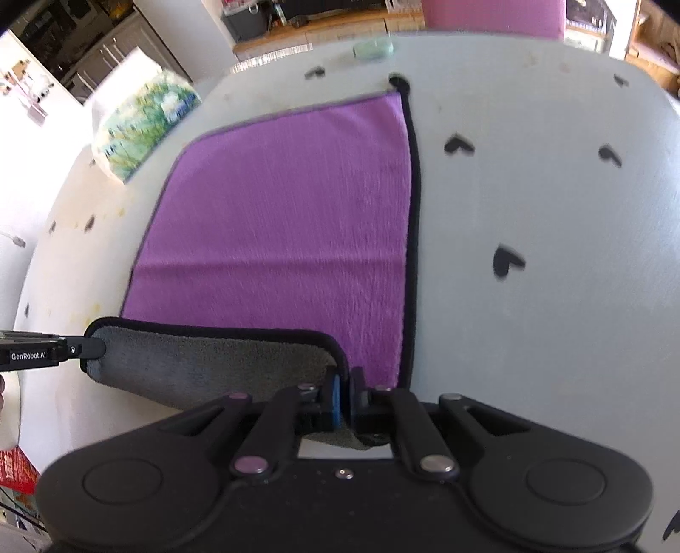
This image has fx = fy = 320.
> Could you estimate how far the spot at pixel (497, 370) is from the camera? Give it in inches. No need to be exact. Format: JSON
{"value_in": 7}
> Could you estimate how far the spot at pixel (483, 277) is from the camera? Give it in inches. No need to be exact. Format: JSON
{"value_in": 8}
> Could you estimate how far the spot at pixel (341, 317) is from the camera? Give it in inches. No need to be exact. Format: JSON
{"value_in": 8}
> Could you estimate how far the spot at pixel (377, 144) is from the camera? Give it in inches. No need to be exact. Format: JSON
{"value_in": 10}
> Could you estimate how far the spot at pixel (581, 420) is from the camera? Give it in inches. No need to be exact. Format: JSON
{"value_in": 6}
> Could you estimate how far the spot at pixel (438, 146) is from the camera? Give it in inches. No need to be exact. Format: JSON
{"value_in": 10}
